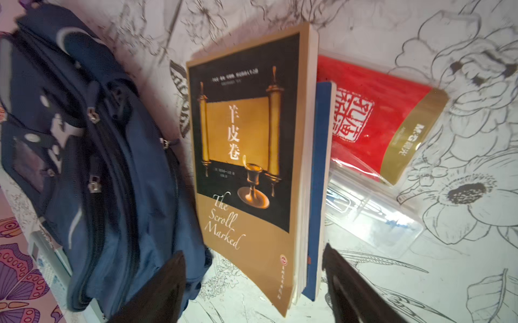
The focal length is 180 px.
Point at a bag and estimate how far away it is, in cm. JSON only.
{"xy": [89, 159], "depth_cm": 22.6}
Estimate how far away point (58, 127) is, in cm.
23.4
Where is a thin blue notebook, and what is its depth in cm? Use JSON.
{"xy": [326, 88], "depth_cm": 13.8}
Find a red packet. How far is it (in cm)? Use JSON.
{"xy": [387, 109], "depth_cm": 14.9}
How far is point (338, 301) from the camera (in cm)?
8.3
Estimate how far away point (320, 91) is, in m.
0.14
